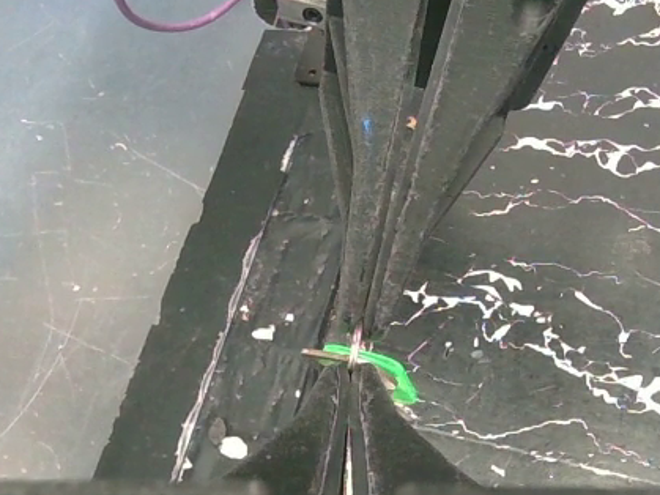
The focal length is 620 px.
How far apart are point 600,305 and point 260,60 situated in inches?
13.02

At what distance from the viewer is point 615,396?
34.2 cm

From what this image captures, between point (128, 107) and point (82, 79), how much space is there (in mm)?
65

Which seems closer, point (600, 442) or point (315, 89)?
point (600, 442)

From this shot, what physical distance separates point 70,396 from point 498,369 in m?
0.286

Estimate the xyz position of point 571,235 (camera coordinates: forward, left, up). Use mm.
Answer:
(394, -156, 8)

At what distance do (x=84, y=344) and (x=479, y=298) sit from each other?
0.903 ft

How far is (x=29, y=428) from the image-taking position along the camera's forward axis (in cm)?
41.8

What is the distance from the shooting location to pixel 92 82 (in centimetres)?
56.1

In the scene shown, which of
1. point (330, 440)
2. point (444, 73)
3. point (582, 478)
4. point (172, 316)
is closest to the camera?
point (330, 440)

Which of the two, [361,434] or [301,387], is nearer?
[361,434]

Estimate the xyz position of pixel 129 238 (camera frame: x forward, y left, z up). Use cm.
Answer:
(47.1, 15.0, 0.6)

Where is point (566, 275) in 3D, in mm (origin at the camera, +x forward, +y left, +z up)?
(382, -149, -17)

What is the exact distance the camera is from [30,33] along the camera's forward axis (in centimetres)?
61.3

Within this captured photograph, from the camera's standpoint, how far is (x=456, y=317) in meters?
0.386

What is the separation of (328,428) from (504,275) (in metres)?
0.314

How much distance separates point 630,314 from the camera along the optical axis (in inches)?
14.23

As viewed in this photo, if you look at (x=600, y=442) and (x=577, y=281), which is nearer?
(x=600, y=442)

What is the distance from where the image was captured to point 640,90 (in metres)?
0.432

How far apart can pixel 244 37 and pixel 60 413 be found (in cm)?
33.5

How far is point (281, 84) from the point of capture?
50.9 centimetres

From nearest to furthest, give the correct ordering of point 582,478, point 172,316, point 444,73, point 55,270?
1. point 444,73
2. point 582,478
3. point 172,316
4. point 55,270

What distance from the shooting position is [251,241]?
443 millimetres
